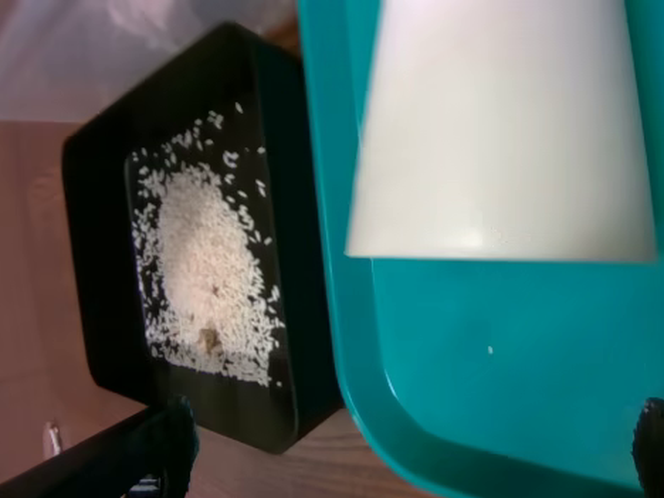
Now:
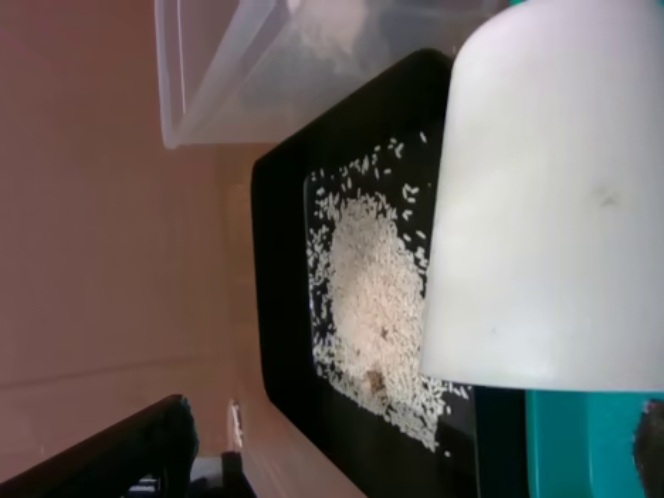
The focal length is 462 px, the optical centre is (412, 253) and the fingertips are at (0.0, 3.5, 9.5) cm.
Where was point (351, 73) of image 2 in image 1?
[165, 48]
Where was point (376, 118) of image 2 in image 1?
[194, 92]
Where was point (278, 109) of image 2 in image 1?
[93, 88]
